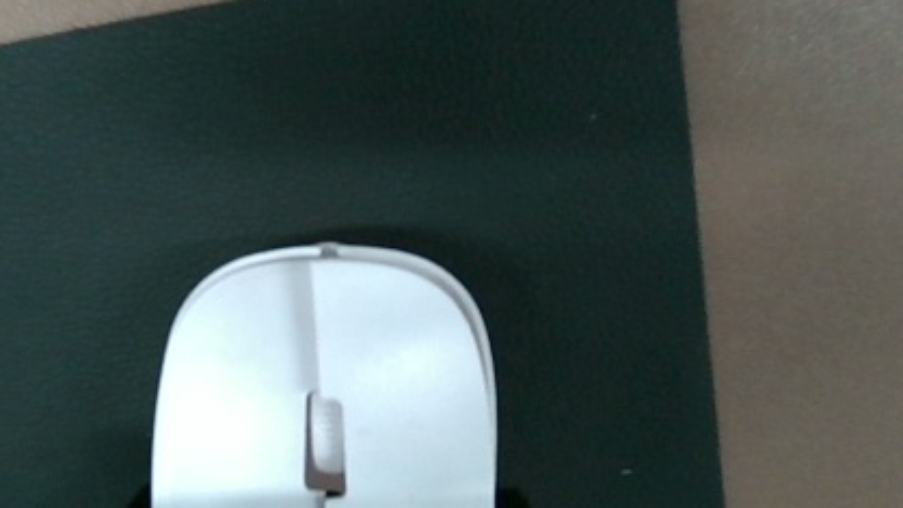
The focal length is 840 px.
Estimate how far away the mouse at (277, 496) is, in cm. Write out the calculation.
True size ≈ 5.5 cm
Opposite edges: (152, 496), (493, 496)
Size in the image = 493 - 152 = 341 px
Depth = focal length * true size / size in the image = 840 * 5.5 / 341 = 13.5 cm
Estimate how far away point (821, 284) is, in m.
0.170
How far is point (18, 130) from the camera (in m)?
0.154
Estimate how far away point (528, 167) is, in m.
0.160
